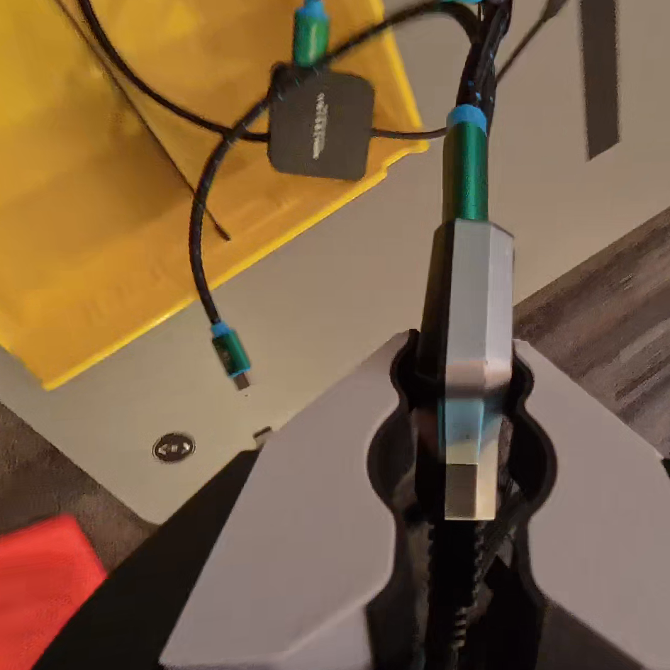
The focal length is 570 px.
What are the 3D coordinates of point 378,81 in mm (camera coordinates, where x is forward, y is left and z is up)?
(395, -36, 163)

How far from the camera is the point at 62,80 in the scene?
0.403 meters

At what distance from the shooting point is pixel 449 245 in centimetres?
11.8

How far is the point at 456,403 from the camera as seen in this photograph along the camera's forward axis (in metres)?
0.107

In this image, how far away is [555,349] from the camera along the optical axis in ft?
5.789

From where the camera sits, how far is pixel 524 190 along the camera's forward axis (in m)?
0.571

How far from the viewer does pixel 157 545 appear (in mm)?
81

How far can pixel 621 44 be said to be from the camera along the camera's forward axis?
1.771 ft

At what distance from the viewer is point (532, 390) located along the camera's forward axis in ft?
0.342

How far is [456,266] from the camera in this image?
0.115 meters
